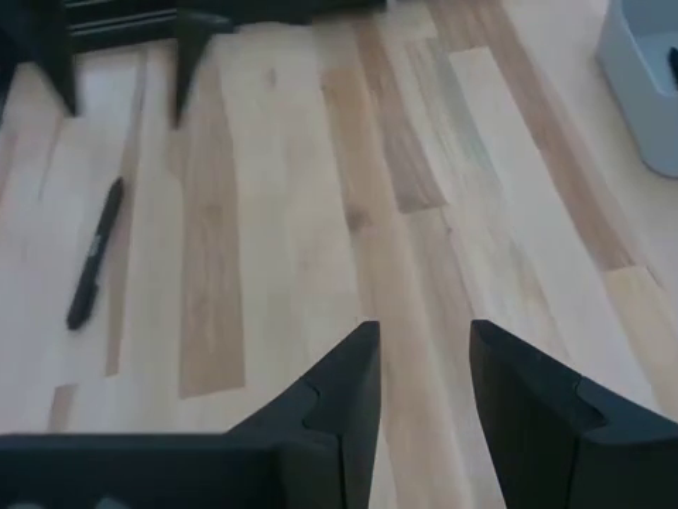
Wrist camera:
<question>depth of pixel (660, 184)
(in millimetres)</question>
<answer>The depth at pixel (660, 184) is 350 mm.</answer>
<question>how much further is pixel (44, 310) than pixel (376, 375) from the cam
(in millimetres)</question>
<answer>From the camera, pixel (44, 310) is more distant than pixel (376, 375) by 282 mm.</answer>
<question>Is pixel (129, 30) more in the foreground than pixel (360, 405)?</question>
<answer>No.</answer>
